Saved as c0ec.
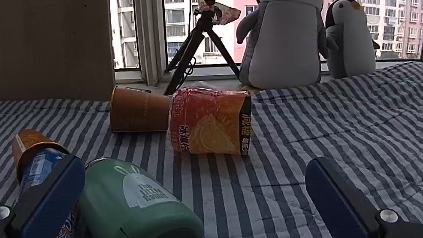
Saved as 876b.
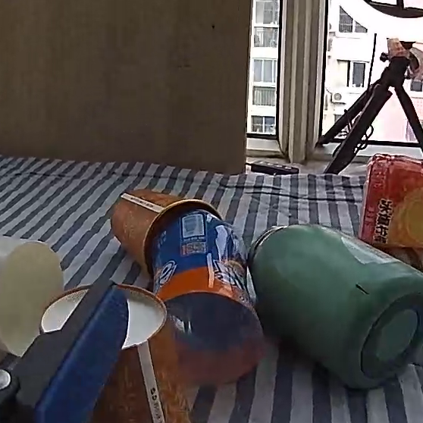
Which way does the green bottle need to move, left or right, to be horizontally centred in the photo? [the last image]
left
